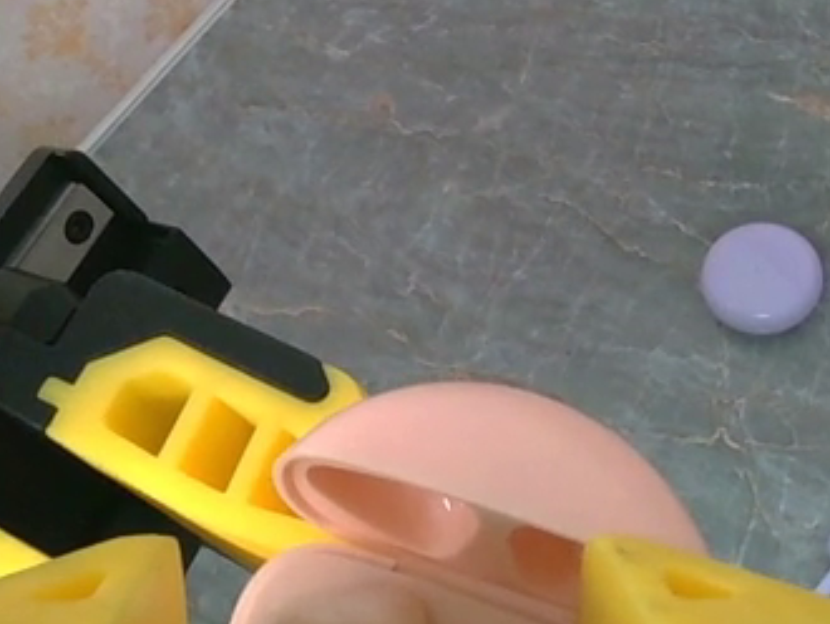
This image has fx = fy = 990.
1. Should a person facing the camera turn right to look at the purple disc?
no
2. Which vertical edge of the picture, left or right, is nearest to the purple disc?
right
